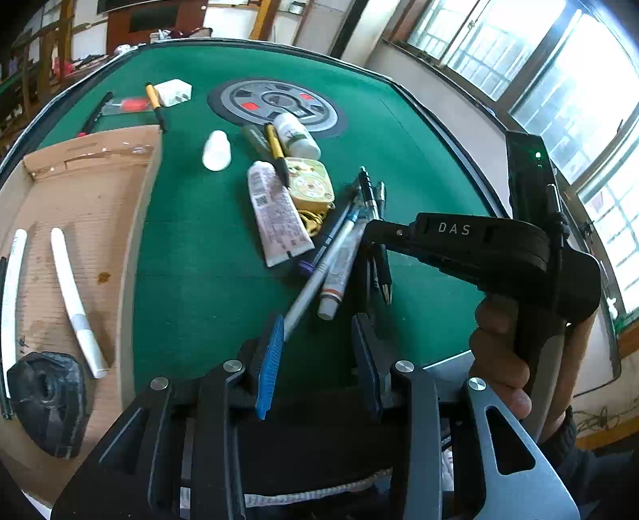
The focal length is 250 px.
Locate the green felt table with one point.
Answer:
(400, 160)

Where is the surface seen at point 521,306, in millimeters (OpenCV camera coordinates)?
(113, 26, 103)

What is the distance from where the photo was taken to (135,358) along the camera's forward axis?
115 millimetres

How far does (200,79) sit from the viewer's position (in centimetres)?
31.3

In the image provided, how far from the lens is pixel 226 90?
0.308m

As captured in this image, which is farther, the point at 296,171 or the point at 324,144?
the point at 324,144

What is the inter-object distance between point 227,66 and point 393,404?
57.5cm

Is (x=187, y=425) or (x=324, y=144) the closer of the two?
(x=187, y=425)

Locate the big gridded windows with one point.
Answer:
(560, 79)

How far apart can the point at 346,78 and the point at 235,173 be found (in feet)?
1.670

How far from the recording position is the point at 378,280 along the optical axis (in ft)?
0.641

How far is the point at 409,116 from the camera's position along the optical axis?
49.9 cm

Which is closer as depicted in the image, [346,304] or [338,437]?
[338,437]

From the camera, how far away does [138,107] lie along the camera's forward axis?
22.5cm

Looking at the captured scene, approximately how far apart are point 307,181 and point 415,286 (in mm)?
141

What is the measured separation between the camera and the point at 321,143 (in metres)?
0.296

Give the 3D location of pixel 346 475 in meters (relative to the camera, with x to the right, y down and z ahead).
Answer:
(0.018, 0.142, 0.118)

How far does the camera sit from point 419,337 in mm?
196

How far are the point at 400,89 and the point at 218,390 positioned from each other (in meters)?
0.844
